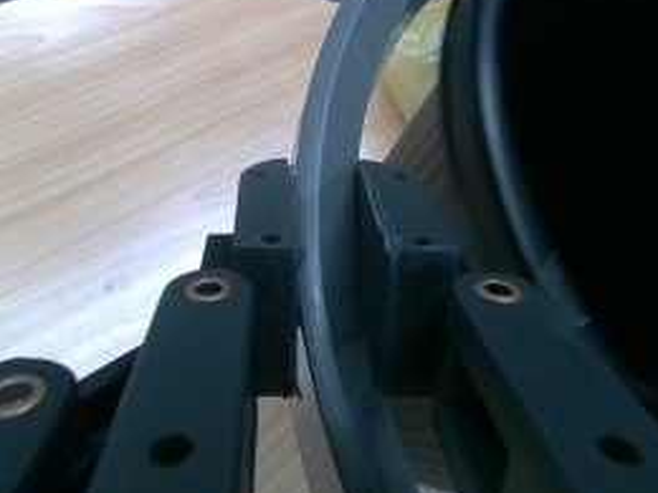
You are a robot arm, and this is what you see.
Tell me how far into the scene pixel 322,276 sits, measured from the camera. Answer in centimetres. Approx. 9.5 centimetres.
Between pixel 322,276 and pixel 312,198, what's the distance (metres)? Approx. 0.015 metres.
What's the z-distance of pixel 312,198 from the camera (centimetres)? Approx. 9.9 centimetres.
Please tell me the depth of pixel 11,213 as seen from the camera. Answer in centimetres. Approx. 34.8 centimetres.
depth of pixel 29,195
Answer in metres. Approx. 0.356 metres.
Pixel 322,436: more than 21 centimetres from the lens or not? No.
